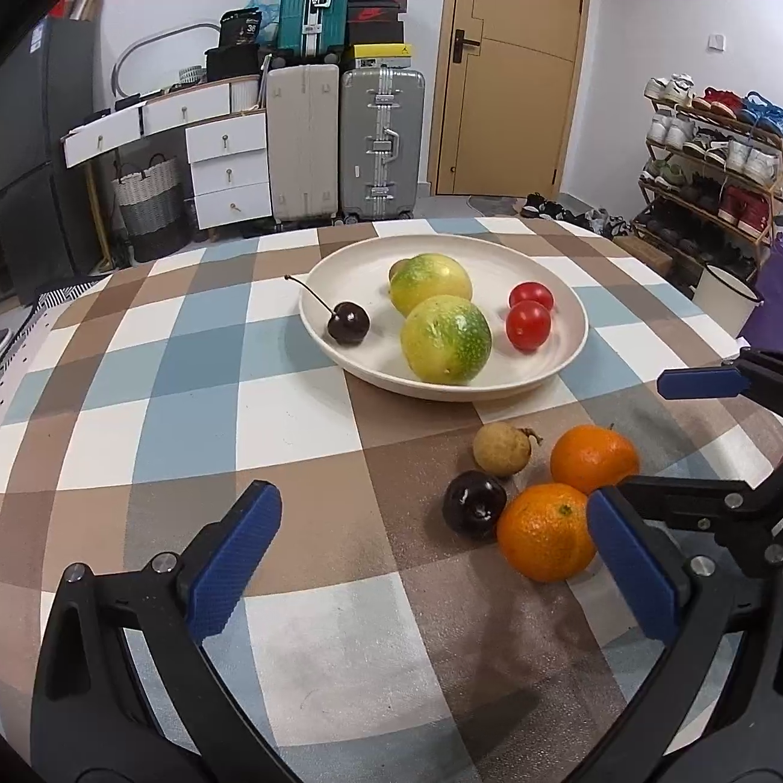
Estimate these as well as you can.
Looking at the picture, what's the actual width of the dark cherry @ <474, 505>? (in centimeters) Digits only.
2.8
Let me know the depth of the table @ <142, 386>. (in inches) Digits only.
8.6
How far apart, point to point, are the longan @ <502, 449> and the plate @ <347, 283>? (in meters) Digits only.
0.212
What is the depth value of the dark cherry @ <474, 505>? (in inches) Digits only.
6.3
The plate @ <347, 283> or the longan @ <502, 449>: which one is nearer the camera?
longan
